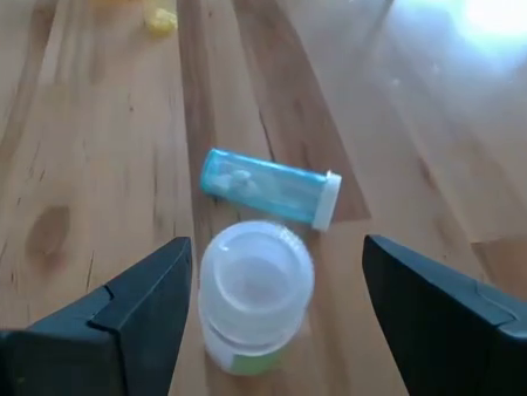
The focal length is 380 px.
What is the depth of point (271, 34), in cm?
27.6
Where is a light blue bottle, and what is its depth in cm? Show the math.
Position in the image: (268, 185)
Edges: (203, 163), (335, 204)
Apparent span = √((335 − 203)² + (204 − 163)²) = 138 px
True span ≈ 6.4 cm
Depth = focal length × true span / apparent span = 380 × 6.4 / 138 = 17.6 cm
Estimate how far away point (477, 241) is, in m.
0.183
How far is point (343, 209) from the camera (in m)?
0.190
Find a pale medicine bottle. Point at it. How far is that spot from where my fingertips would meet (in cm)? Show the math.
Where the fingertips would meet: at (283, 251), depth ≈ 10.9 cm
Pale medicine bottle: at (255, 291), depth ≈ 9.8 cm
Forward = object depth − fingertip depth = 9.8 − 10.9 = -1.1 cm
Right of the fingertips ≈ -0.8 cm
Down from the fingertips ≈ 0.9 cm
Straight-line distance = √(forward² + right² + down²) = √((-1.1)² + (-0.8)² + 0.9²) = 1.6 cm
